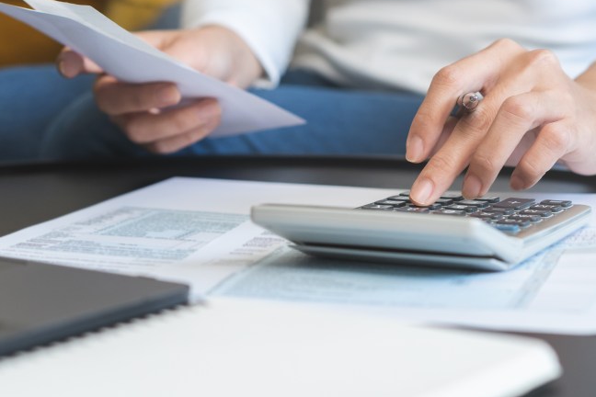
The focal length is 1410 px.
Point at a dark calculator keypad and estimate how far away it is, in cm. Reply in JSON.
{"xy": [479, 209], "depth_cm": 82.3}
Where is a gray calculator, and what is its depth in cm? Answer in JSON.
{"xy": [428, 230], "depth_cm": 71.3}
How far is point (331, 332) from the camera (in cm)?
64.4
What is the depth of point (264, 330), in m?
0.650
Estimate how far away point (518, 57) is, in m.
0.898
